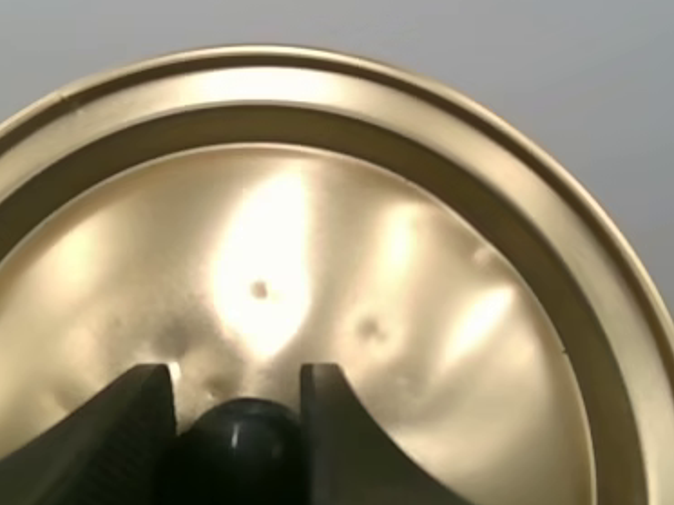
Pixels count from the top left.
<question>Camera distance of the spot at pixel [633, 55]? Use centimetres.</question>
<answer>Close to 45.0 centimetres.</answer>
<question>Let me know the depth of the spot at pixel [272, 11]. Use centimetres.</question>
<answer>48.0 centimetres, roughly.</answer>
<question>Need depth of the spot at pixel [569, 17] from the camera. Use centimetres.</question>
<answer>I'd say 45.1 centimetres.</answer>
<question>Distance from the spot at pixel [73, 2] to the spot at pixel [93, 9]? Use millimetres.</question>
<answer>17 millimetres</answer>
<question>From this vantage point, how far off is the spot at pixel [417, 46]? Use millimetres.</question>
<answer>470 millimetres from the camera.</answer>
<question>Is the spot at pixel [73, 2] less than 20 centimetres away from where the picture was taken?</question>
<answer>no</answer>
